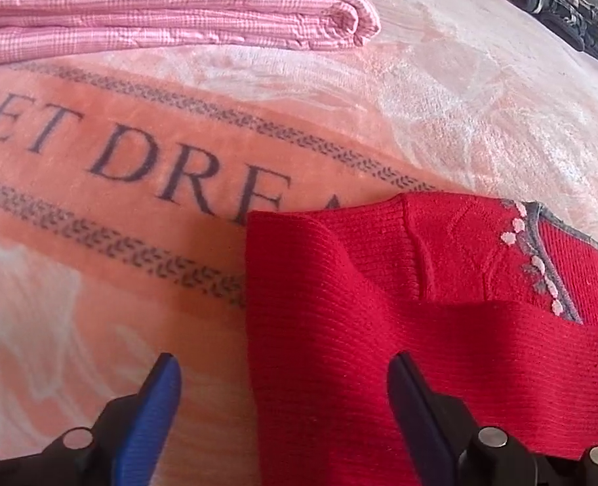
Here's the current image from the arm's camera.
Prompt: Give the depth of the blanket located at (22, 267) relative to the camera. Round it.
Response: roughly 15 centimetres

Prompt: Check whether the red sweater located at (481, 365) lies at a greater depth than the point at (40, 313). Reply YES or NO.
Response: YES

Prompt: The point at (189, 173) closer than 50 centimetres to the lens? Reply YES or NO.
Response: YES

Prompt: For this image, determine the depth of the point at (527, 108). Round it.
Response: roughly 39 centimetres

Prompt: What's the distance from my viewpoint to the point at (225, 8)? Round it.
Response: roughly 26 centimetres

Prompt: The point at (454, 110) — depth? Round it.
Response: roughly 32 centimetres

